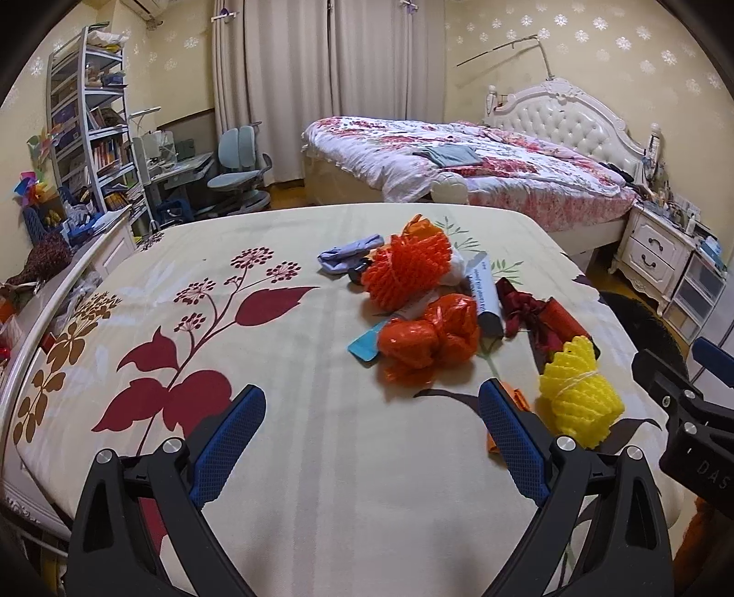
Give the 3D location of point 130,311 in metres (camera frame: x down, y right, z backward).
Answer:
(0.003, -0.299, -0.259)

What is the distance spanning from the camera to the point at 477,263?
0.256 meters

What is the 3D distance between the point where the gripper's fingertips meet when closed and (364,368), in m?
0.072

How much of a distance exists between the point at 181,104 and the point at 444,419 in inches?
123.42

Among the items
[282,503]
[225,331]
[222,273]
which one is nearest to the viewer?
[282,503]

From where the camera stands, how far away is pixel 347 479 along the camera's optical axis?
5.52 inches

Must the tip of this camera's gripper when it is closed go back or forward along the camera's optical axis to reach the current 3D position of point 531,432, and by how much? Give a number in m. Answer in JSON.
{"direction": "back", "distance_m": 0.057}

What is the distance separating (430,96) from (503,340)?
339.7 centimetres

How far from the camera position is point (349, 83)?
2.161 m

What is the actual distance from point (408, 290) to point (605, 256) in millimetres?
2125

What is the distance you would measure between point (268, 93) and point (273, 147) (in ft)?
1.908

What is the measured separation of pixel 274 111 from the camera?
2.097 metres

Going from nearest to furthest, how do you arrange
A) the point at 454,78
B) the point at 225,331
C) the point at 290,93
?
the point at 225,331 → the point at 290,93 → the point at 454,78

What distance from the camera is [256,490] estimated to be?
0.131 meters

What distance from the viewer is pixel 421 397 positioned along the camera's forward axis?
7.14 inches

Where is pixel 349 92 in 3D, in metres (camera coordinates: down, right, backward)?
(-2.172, -0.194, -2.218)

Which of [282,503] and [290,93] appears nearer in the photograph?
[282,503]

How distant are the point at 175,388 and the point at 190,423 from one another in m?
0.040

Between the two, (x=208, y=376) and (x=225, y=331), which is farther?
(x=225, y=331)

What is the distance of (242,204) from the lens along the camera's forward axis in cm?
217.0

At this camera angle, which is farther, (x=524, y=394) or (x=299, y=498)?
(x=524, y=394)

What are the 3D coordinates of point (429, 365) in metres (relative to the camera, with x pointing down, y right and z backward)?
(0.038, 0.040, -0.183)

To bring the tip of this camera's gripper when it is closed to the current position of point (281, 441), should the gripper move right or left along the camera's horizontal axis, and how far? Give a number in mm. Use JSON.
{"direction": "left", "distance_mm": 55}

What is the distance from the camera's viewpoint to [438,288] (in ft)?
0.884

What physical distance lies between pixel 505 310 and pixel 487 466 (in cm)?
14.3

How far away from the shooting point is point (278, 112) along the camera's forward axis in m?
2.120

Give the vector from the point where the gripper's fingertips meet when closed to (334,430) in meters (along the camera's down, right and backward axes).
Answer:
(0.041, -0.021, -0.034)
